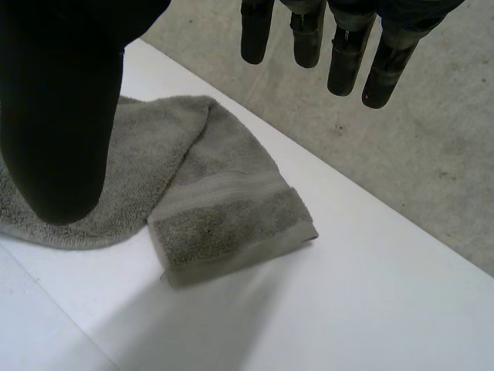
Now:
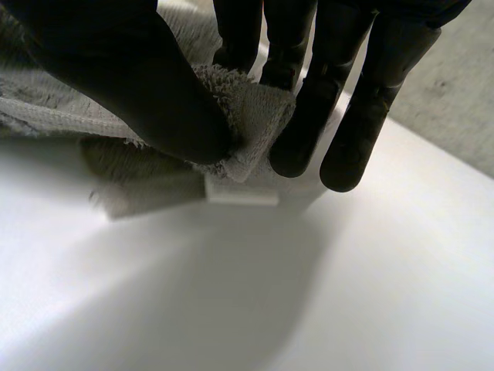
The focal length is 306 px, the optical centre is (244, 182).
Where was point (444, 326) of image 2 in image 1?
[300, 288]
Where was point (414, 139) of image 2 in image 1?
[321, 167]
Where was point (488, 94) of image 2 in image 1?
[368, 137]
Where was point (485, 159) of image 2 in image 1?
[368, 182]
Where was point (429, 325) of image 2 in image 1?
[292, 288]
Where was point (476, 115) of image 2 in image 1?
[362, 151]
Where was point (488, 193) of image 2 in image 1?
[365, 208]
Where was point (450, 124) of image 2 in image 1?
[346, 156]
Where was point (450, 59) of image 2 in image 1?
[344, 111]
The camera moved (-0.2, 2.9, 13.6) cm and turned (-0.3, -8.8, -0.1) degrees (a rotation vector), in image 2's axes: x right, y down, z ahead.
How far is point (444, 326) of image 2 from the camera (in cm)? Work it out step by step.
In image 1: (300, 288)
Lens distortion: small
With the camera's turn undone = (300, 288) rotated by (0.3, 8.8, 0.1) degrees = (350, 291)
Parallax in x = 350 - 444 = -94 px
Pixels from centre = 350 - 244 = 106 px
Depth = (focal length * move right - pixels from centre * move ahead) / parallax = (306 * (-0.2) - 106 * 13.6) / (-94) = (-61.2 - 1441.6) / (-94) = -1502.8 / (-94) = 16.0 cm
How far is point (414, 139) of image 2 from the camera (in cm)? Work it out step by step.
In image 1: (321, 167)
Lens distortion: small
With the camera's turn undone = (321, 167) rotated by (0.3, 8.8, 0.1) degrees = (373, 165)
Parallax in x = 373 - 414 = -41 px
Pixels from centre = 373 - 244 = 129 px
Depth = (focal length * move right - pixels from centre * move ahead) / parallax = (306 * (-0.2) - 129 * 13.6) / (-41) = (-61.2 - 1754.4) / (-41) = -1815.6 / (-41) = 44.3 cm
